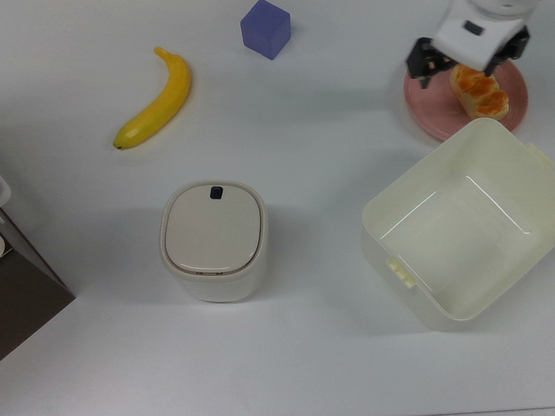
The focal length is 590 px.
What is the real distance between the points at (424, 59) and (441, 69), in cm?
3.9
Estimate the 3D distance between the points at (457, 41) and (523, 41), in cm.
16.3
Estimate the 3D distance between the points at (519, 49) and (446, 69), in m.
0.097
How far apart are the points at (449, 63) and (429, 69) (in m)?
0.031
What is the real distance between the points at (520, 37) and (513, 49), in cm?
2.8
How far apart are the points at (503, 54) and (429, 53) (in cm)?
12.7
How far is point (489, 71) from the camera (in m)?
0.824
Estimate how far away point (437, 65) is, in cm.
77.4
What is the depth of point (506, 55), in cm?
79.4
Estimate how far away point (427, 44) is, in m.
0.739
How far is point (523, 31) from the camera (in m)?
0.748
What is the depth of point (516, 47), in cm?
76.5
